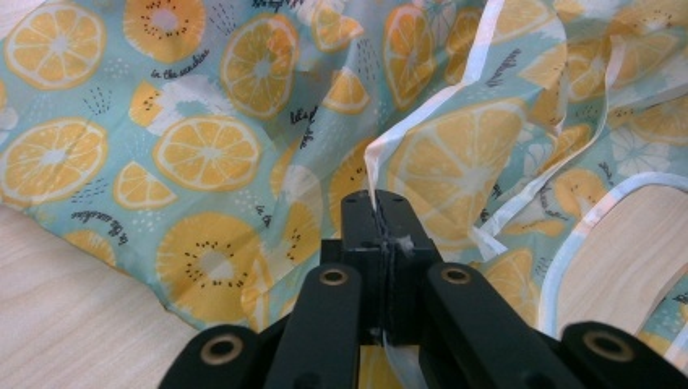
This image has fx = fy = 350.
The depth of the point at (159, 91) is 0.183 m.
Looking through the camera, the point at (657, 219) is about 0.207 m away.
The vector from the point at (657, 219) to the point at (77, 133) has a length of 0.319 m.
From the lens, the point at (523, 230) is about 0.190 m away.
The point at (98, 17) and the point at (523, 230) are 0.246 m apart.
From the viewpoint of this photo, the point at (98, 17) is 0.175 m away.
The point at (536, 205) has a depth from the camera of 0.198 m.
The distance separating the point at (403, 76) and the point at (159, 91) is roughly 0.125 m.
